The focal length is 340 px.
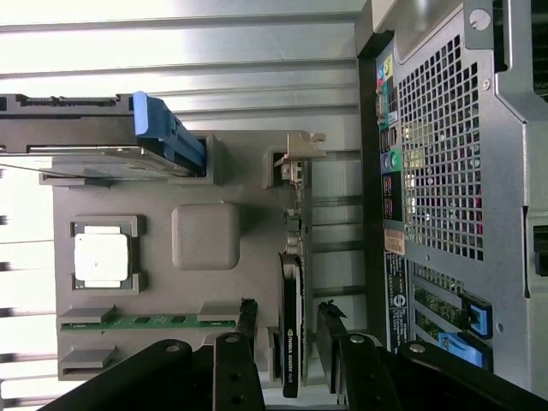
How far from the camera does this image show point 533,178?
126mm

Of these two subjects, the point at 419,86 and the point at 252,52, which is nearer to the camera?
the point at 419,86

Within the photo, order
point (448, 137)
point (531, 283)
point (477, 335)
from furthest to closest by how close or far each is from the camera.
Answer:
point (448, 137) → point (477, 335) → point (531, 283)

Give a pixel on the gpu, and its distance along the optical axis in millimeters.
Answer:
(292, 342), 216 millimeters

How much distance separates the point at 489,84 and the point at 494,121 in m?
0.016

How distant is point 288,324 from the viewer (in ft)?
0.704

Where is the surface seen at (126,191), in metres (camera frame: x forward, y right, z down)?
(0.283, -0.124, -0.015)

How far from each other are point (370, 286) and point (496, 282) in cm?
14.2

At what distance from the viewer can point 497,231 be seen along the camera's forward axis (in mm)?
143

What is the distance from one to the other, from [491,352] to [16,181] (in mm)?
359

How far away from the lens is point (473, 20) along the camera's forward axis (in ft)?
0.456

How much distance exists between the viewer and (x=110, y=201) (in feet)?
0.926

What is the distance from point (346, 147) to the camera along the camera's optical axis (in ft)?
0.965

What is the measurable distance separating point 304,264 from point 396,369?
11.9 cm

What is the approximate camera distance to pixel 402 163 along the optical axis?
23.5 cm

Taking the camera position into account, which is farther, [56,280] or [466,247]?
[56,280]

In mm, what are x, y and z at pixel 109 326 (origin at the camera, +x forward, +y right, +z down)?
(261, -128, 92)

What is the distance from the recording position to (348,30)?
0.952ft
